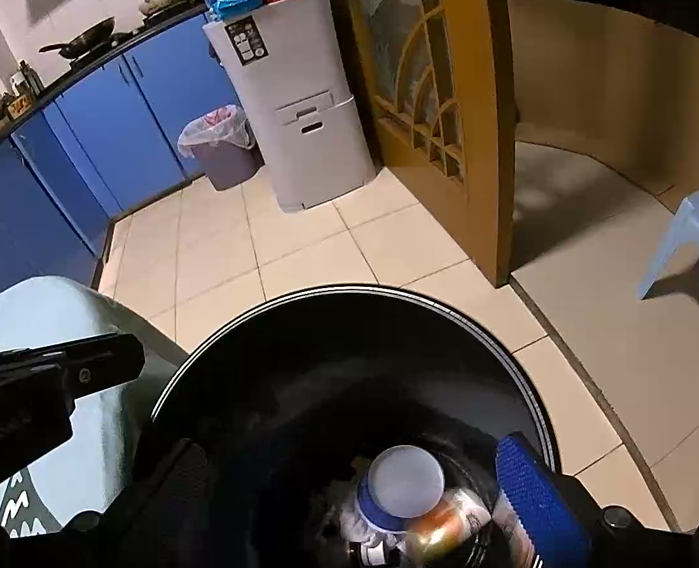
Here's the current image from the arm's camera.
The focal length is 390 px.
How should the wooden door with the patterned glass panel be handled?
Move it slowly by its wooden frame and avoid knocking or pressing on the glass.
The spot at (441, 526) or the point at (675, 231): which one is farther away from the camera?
The point at (675, 231).
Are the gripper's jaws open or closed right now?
Wide open
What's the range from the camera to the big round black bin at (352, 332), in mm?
235 millimeters.
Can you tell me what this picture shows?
A gripper is held over a round black bin with some rubbish in it, on a tiled floor near blue kitchen cabinets and an open wooden door.
